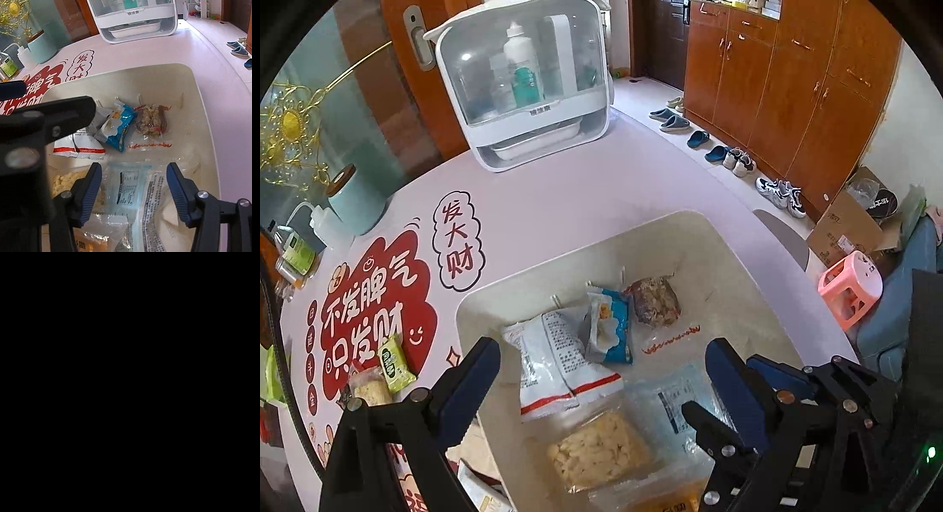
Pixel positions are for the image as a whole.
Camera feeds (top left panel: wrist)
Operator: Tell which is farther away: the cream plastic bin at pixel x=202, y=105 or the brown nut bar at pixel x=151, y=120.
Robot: the brown nut bar
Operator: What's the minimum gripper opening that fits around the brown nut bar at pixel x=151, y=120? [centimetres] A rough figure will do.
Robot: around 5 cm
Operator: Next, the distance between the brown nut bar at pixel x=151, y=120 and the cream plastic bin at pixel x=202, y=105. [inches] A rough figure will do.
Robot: around 3 in
